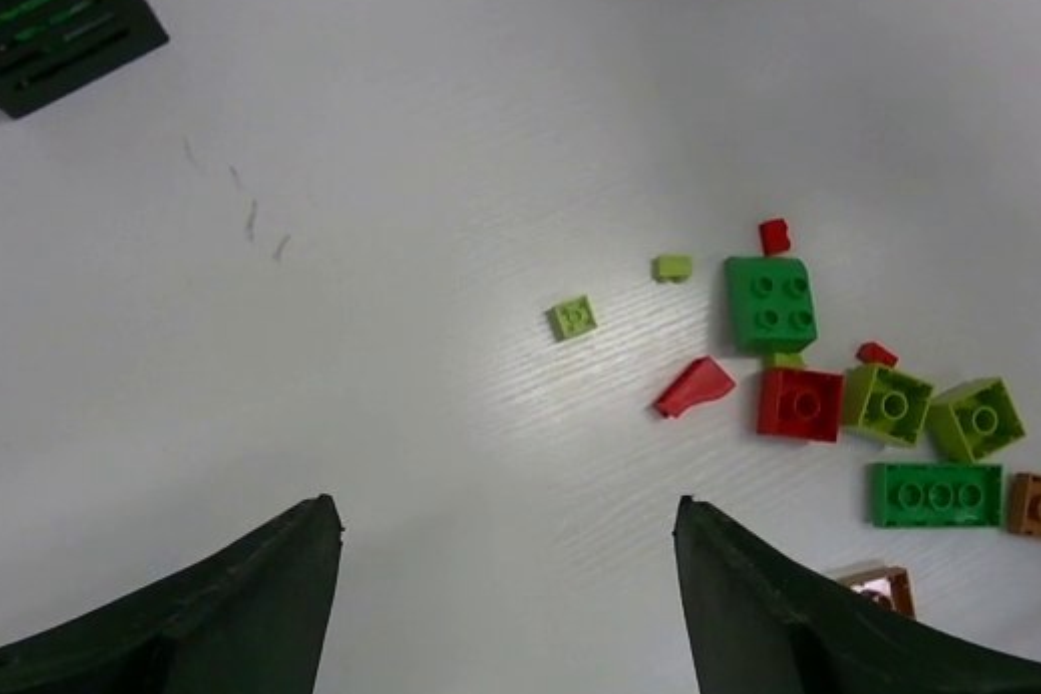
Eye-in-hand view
After spinning the image a half circle, would the black bin at (31, 17) lie left or right of centre?
=> Right.
Say the red lego at (801, 404) is blown leftward. Does it drift toward the edge or the middle of the image?
=> The middle.
